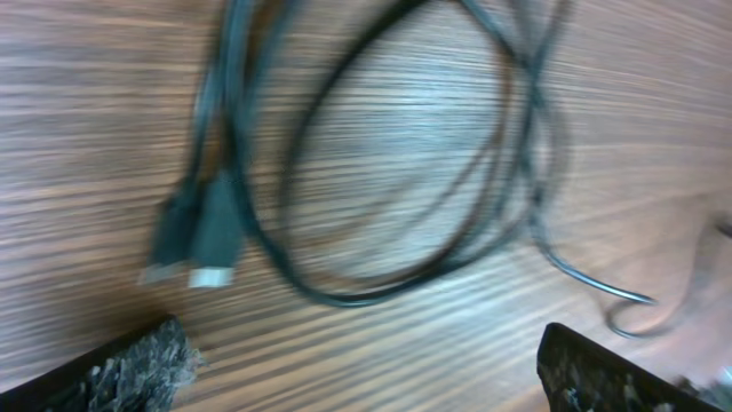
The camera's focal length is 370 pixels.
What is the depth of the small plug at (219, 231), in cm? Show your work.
True size ≈ 2.8 cm
Opposite edges: (205, 287), (232, 187)
Apparent size = √((232 - 205)² + (287 - 187)²) = 104 px
Distance = focal length × true size / apparent size = 370 × 2.8 / 104 = 10.0 cm
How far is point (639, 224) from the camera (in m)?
0.225
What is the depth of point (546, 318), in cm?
20.0
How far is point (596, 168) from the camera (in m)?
0.182
